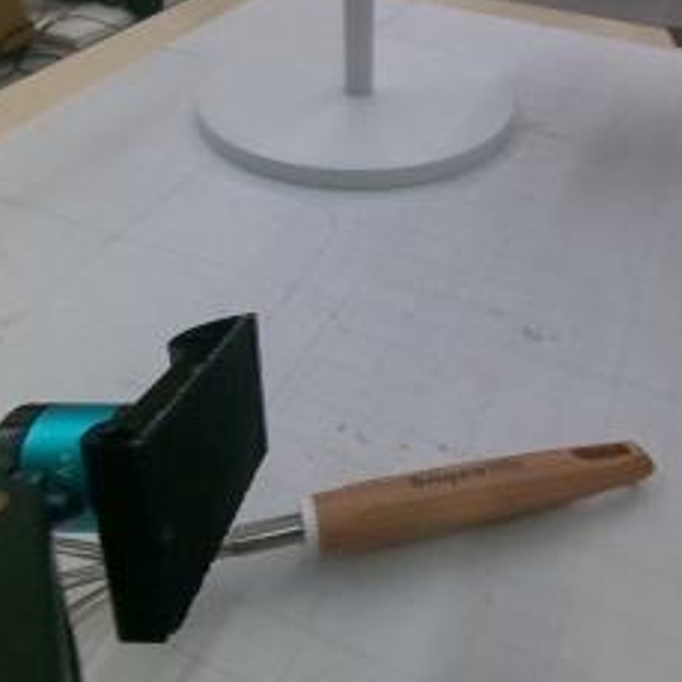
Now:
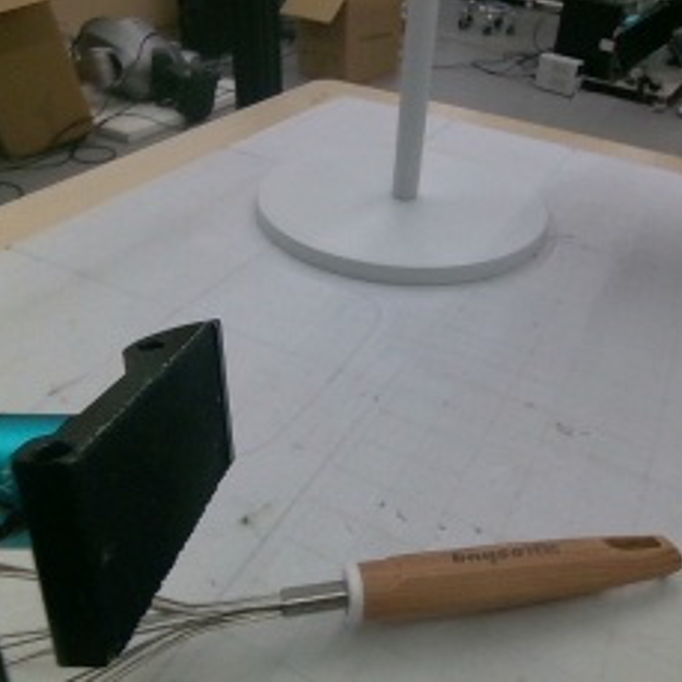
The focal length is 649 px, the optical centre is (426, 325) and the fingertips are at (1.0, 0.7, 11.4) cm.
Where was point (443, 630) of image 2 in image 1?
[407, 554]
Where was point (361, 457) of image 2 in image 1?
[319, 379]
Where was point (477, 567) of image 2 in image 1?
[438, 490]
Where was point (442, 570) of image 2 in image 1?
[401, 496]
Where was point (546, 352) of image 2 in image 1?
[513, 254]
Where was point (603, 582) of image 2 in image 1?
[571, 493]
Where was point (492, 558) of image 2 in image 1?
[453, 479]
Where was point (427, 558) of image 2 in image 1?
[385, 484]
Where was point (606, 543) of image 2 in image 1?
[573, 454]
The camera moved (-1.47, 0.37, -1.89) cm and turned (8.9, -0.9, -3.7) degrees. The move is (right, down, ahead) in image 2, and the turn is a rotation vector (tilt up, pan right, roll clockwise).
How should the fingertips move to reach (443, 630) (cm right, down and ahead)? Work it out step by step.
Same point in image 1: (407, 554)
Lens distortion: small
With the camera's turn undone = (407, 554) rotated by (-8.9, 0.9, 3.7) degrees = (397, 673)
Parallax in x = 397 − 443 = -46 px
Pixels from centre = 397 − 426 = -29 px
Depth = (focal length × move right − pixels from centre × move ahead) / parallax = (649 × (-1.47) − (-29) × (-1.89)) / (-46) = (-954.03 − 54.81) / (-46) = -1008.84 / (-46) = 21.9 cm
Right of the camera = (x − centre x) × depth / focal length = (443 − 426) × 21.9 / 649 = 0.6 cm
Down from the camera = (y − centre y) × depth / focal length = (630 − 325) × 21.9 / 649 = 10.3 cm
From the fingertips = (right, down, depth) − fingertips = (0.6, 10.3, 21.9) − (1.0, 0.7, 11.4) = (-0.4, 9.6, 10.5) cm
Between the fingers? no
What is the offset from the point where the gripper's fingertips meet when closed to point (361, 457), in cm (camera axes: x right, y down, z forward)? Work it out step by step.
Same point in image 1: (319, 379)
Lens distortion: small
With the camera's turn undone = (319, 379) rotated by (-8.9, 0.9, 3.7) degrees = (320, 475)
Parallax in x = 320 − 361 = -41 px
Pixels from centre = 320 − 426 = -106 px
Depth = (focal length × move right − pixels from centre × move ahead) / parallax = (649 × (-1.47) − (-106) × (-1.89)) / (-41) = (-954.03 − 200.34) / (-41) = -1154.37 / (-41) = 28.2 cm
Right of the camera = (x − centre x) × depth / focal length = (361 − 426) × 28.2 / 649 = -2.8 cm
Down from the camera = (y − centre y) × depth / focal length = (457 − 325) × 28.2 / 649 = 5.7 cm
From the fingertips = (right, down, depth) − fingertips = (-2.8, 5.7, 28.2) − (1.0, 0.7, 11.4) = (-3.8, 5.0, 16.8) cm
Between the fingers? no
